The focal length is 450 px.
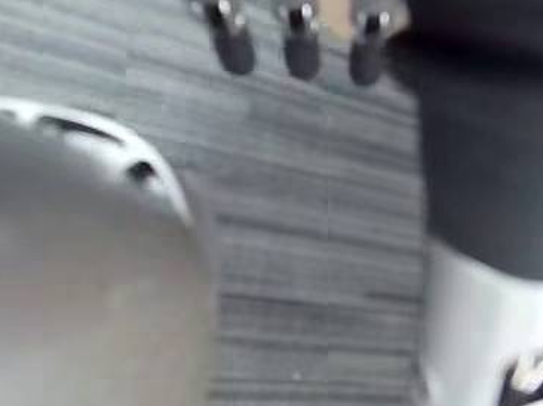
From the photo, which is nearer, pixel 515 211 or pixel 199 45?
pixel 515 211

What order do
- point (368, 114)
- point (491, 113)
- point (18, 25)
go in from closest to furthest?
point (491, 113), point (18, 25), point (368, 114)

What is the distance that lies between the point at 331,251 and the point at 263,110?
21.6cm

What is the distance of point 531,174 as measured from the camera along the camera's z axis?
8.4 cm

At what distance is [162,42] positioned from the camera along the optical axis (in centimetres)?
57.4

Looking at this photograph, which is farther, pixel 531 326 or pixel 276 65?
pixel 276 65

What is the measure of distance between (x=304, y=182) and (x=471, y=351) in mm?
501

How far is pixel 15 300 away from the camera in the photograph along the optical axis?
7.4 cm

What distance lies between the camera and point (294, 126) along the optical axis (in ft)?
2.04

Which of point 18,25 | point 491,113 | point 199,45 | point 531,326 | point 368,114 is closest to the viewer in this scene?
point 491,113

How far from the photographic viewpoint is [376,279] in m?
0.65

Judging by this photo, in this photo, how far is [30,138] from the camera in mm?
95

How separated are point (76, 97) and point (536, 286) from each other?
540 millimetres

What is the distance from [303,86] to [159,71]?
190 millimetres

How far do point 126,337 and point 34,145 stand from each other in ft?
0.14

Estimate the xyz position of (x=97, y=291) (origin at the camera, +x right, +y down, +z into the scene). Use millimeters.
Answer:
(-32, 16, 91)

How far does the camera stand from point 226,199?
58.8 centimetres

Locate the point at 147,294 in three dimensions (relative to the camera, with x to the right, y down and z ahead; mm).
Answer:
(-27, 20, 107)

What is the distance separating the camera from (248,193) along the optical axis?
59.7 centimetres

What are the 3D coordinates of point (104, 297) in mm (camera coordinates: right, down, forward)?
(-31, 17, 93)

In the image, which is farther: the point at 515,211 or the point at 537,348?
the point at 537,348

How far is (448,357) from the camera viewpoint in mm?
134

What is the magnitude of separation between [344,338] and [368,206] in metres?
0.19
